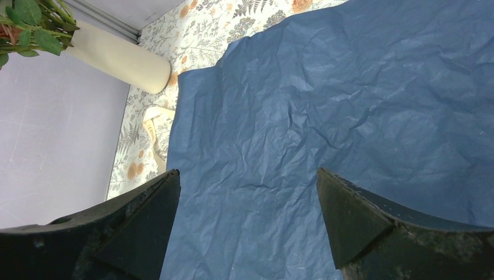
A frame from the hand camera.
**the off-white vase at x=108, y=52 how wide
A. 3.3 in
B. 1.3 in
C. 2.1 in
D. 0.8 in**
A

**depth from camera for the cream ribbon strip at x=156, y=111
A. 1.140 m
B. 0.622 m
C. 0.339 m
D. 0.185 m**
B

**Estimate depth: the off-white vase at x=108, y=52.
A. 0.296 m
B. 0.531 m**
B

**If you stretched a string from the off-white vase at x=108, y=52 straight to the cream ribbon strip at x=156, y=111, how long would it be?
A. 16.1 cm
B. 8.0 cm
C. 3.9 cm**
A

